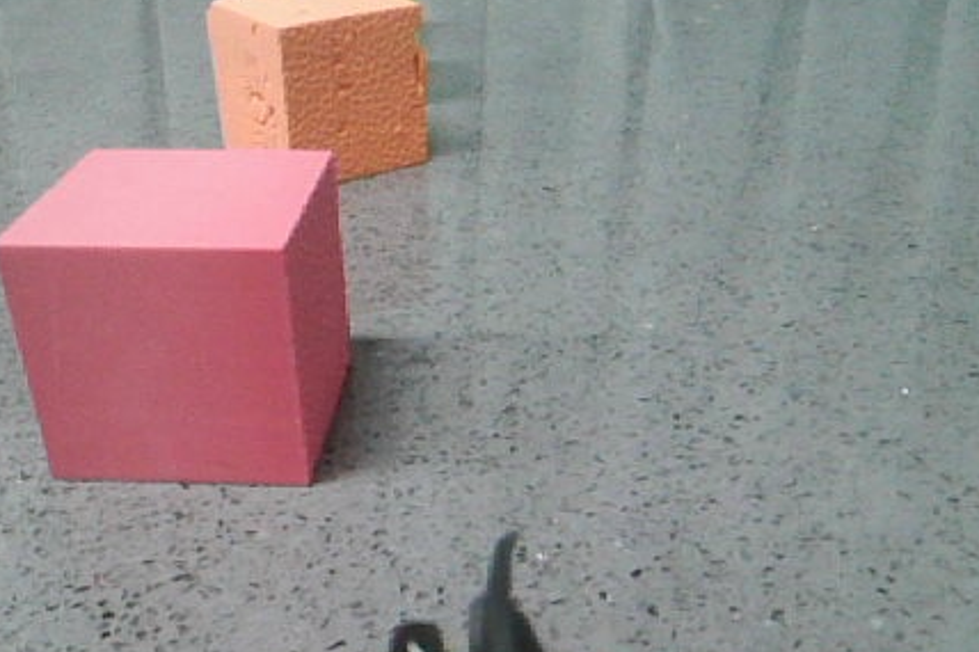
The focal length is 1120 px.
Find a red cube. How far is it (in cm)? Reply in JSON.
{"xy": [172, 275], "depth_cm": 23.4}
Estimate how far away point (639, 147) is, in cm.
45.3
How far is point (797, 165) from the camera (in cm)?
42.7
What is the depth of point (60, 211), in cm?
25.0
